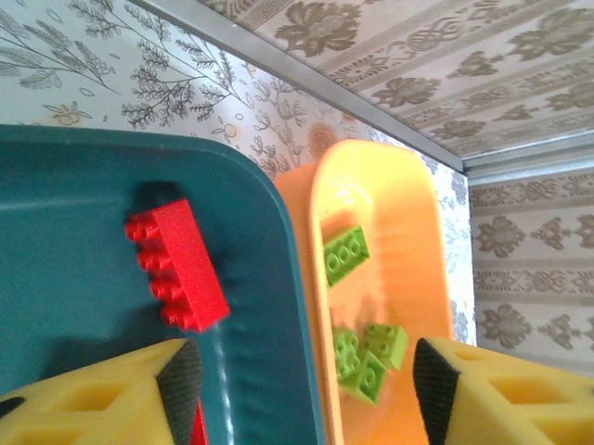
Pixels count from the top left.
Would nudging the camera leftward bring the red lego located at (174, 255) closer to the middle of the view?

yes

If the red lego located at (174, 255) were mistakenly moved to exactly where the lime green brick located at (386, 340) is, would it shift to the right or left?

right

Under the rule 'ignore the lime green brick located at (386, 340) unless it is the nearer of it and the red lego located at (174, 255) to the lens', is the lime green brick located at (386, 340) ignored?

yes

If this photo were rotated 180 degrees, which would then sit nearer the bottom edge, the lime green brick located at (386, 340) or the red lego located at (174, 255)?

the red lego

